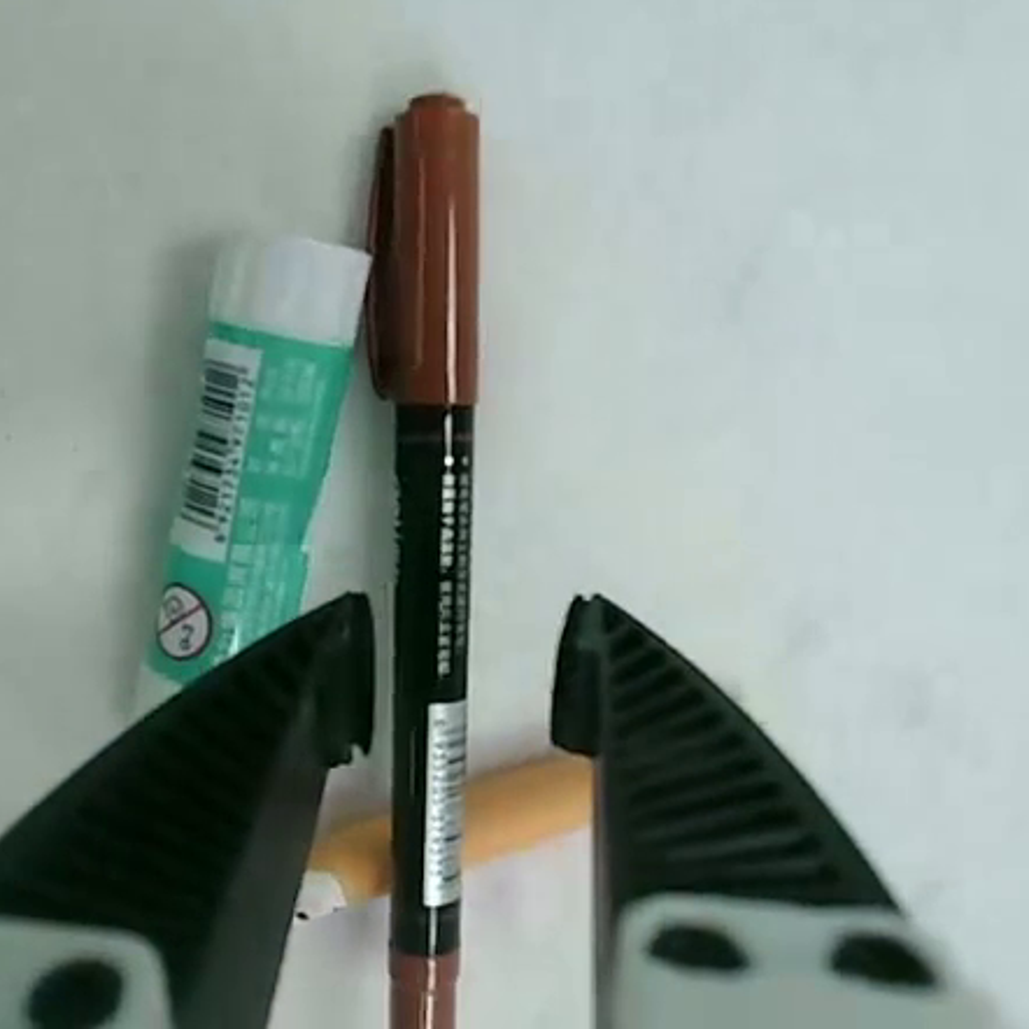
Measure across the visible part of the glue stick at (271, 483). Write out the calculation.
True size ≈ 1.9 cm
Edges: (184, 467), (322, 493)
Size in the image = sqrt((322 - 184)^2 + (493 - 467)^2) = 140 px
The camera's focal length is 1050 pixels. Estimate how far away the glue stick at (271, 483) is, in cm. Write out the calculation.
Depth = focal length * true size / size in the image = 1050 * 1.9 / 140 = 14.2 cm
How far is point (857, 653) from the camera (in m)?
0.174
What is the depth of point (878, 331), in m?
0.165
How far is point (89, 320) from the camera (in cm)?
15.3
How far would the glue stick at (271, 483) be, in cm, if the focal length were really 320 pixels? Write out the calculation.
Depth = focal length * true size / size in the image = 320 * 1.9 / 140 = 4.3 cm
